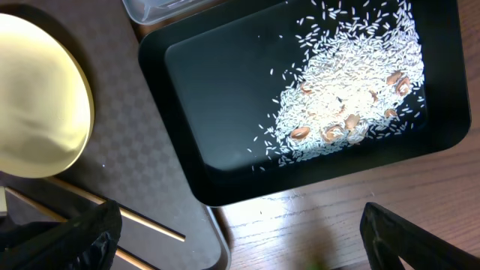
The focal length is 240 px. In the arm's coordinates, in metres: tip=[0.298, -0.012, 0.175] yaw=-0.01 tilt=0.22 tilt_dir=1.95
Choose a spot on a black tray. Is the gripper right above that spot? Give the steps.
Black tray: pixel (211, 55)
Where the gripper would land: (252, 128)
Gap right in the picture ≈ -0.046 m
Gap up in the picture ≈ 0.079 m
Picture right, in the arm's axes = (cos(yaw), sin(yaw)) = (cos(-0.01), sin(-0.01)) = (1.000, -0.010)
Picture up, in the arm's axes = (-sin(yaw), cos(yaw)) = (0.010, 1.000)
Move = gap right × picture right + gap up × picture up = -0.046 × (1.000, -0.010) + 0.079 × (0.010, 1.000) = (-0.045, 0.079) m
Target = tip + move = (0.298, -0.012) + (-0.045, 0.079) = (0.253, 0.067) m
Length of the move = √((-0.045)² + 0.079²) = 0.091 m
Lined up (within 0.02 m)? 0.091 ≥ 0.02, so no
